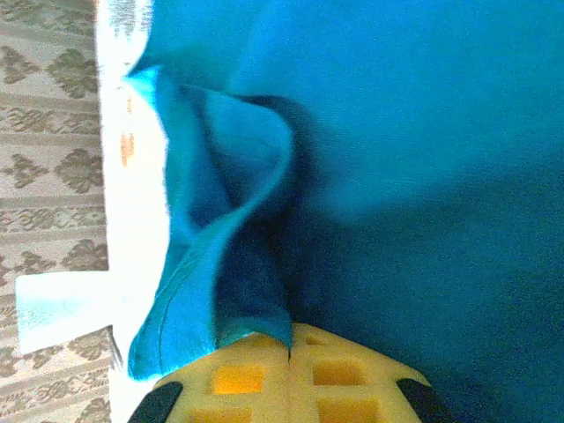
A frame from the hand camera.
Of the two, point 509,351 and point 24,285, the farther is point 24,285.
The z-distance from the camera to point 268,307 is 9.0 centimeters.
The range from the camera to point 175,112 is 14.7 centimeters.
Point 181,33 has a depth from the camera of 17.3 centimeters.
